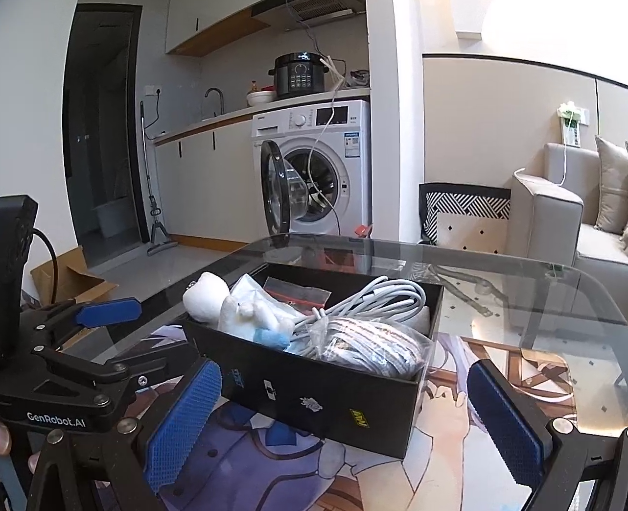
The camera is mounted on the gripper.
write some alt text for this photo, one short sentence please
an open black box of bundled cables and small items sits on a glass table, with gripper jaws in front and a kitchen area behind.
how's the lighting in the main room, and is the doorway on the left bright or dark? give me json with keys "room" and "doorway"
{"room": "bright", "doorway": "dark"}
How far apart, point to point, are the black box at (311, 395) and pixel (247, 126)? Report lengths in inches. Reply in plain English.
A straight line from the black box at (311, 395) to pixel (247, 126) would be 65.0 inches long.
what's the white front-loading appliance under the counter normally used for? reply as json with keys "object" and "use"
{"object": "washing machine", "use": "washing clothes"}
